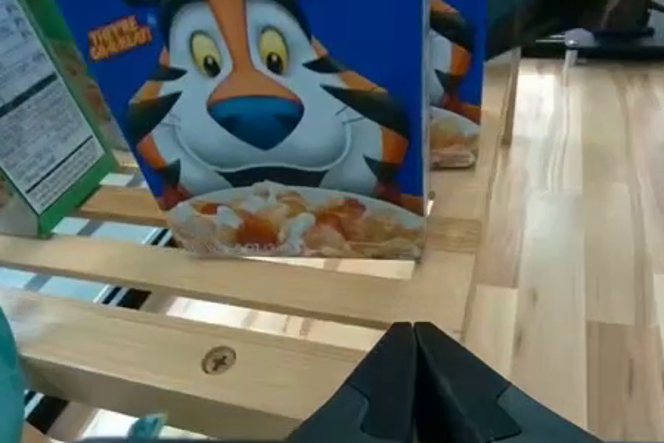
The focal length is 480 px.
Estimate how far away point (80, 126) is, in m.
0.171
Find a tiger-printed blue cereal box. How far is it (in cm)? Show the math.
Location: (263, 83)
Opposite edges: (121, 125), (425, 125)
Span in the image = 425 - 121 = 304 px
Real span ≈ 6.9 cm
Depth = focal length · real span / span in the image = 480 · 6.9 / 304 = 10.9 cm
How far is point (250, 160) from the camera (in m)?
0.113
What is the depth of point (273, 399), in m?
0.110
